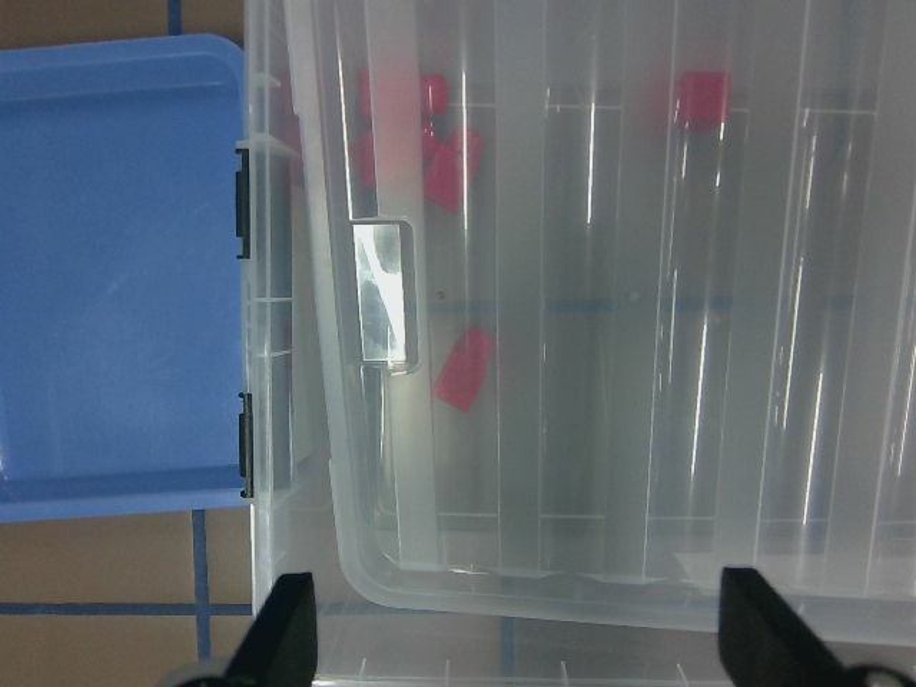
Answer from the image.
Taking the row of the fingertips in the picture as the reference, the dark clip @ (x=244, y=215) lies above it.
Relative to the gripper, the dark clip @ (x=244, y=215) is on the left.
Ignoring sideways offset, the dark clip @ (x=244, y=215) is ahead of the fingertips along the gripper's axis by 6.6 inches.
